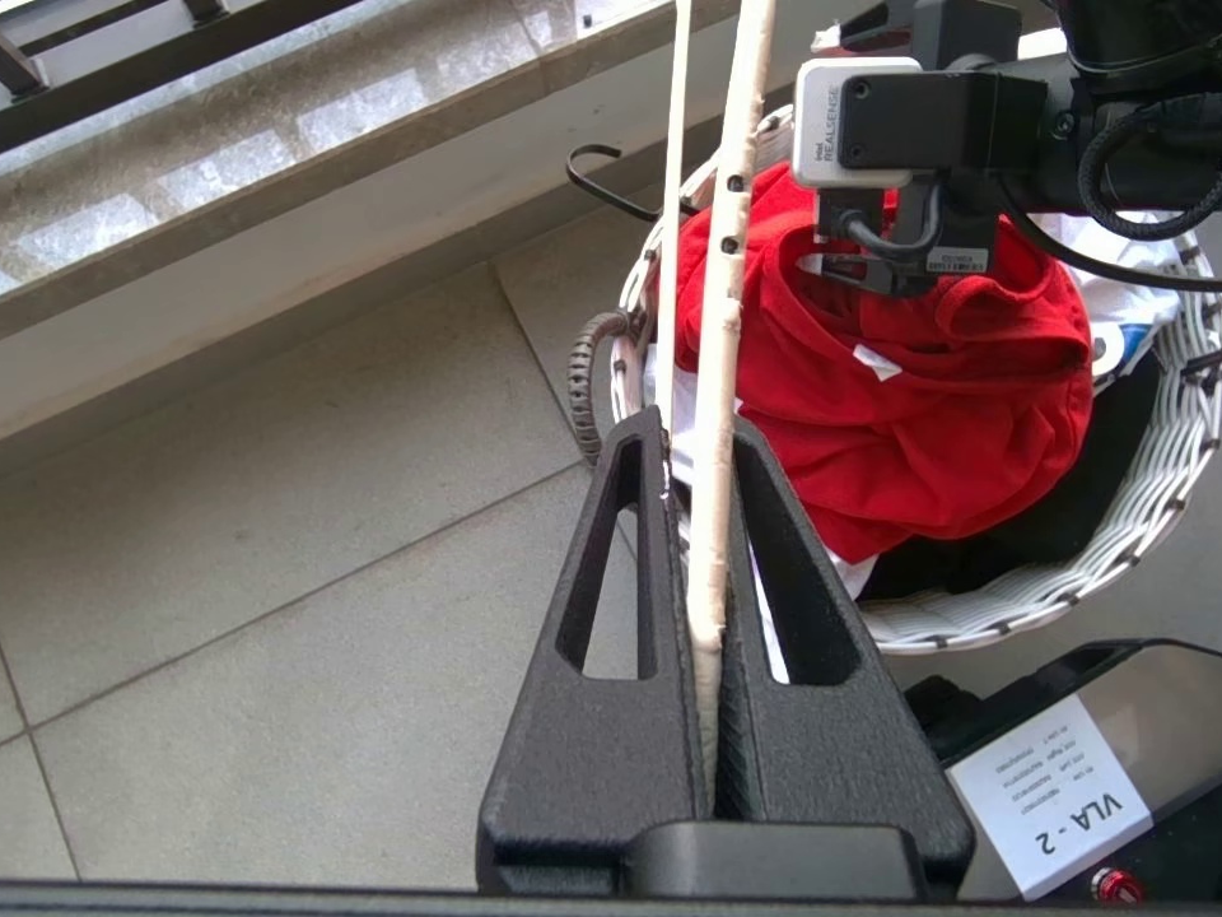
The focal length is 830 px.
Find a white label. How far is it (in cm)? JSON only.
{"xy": [1052, 790], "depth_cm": 54.7}
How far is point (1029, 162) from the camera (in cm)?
32.1
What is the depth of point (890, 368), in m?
0.446
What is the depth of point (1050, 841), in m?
0.541
